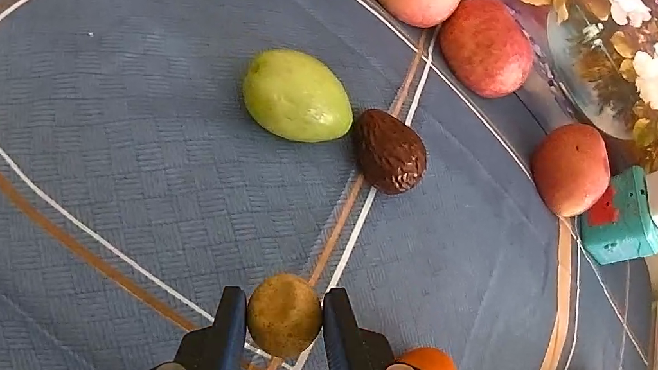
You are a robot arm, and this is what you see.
Prompt: A robot reported the small round yellow-brown fruit at (285,314) as the less distant object compared with the dark brown fruit at (389,149). Was that report accurate?
A) yes
B) no
Response: A) yes

Prompt: Zoomed in at the top of this image and scrolling down, which of the green fruit at (292,94) or the small round yellow-brown fruit at (285,314) comes into view first?
A) the small round yellow-brown fruit
B) the green fruit
Response: B) the green fruit

Prompt: For an observer opposite the camera and looking at it, does the dark brown fruit at (389,149) appear to the right of the small round yellow-brown fruit at (285,314)?
A) no
B) yes
Response: A) no

Prompt: If someone denied that the small round yellow-brown fruit at (285,314) is farther from the camera than the dark brown fruit at (389,149), would they be right or wrong?
A) wrong
B) right
Response: B) right

